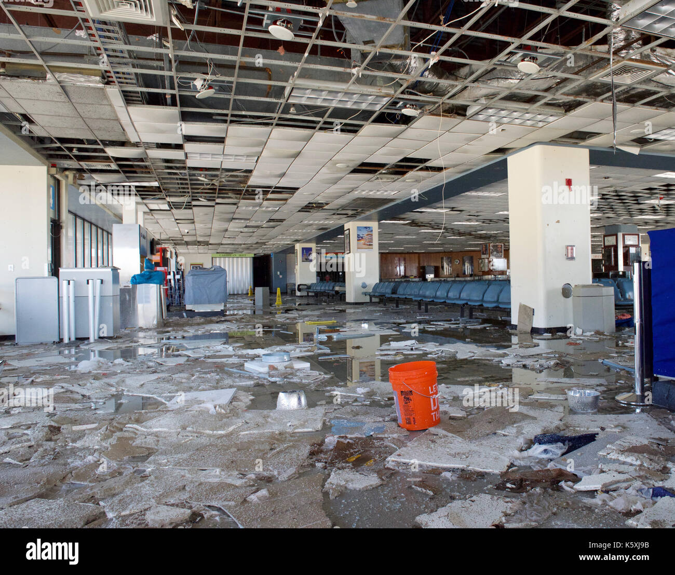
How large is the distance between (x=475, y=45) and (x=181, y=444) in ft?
19.0

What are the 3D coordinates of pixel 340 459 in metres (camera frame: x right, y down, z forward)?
(0.02, 0.93, 2.35)

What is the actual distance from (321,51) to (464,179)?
22.0ft

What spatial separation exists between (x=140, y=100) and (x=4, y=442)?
5631mm

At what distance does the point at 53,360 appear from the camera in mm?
5758

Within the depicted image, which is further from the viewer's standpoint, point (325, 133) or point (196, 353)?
point (325, 133)

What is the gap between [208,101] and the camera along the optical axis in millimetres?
6855

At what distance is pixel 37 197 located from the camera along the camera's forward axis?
905 centimetres

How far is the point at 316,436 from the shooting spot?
2703 millimetres

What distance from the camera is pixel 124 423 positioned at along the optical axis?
299cm

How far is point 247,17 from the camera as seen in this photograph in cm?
475

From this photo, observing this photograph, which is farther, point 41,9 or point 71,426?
point 41,9

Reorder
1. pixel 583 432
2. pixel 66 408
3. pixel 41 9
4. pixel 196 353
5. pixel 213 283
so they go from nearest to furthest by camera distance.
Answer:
1. pixel 583 432
2. pixel 66 408
3. pixel 41 9
4. pixel 196 353
5. pixel 213 283

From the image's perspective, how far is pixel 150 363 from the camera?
545cm

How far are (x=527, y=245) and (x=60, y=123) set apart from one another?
8.97 meters

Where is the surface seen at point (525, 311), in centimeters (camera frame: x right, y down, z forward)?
(368, 47, 845)

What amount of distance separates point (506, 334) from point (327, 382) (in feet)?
16.3

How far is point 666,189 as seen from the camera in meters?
13.0

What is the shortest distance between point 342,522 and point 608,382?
3332 millimetres

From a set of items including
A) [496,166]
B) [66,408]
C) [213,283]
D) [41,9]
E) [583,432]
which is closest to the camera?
[583,432]

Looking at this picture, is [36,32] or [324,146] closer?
[36,32]

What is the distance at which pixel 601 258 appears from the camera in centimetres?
2597

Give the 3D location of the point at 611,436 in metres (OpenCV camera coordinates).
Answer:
(1.62, 0.88, 2.55)
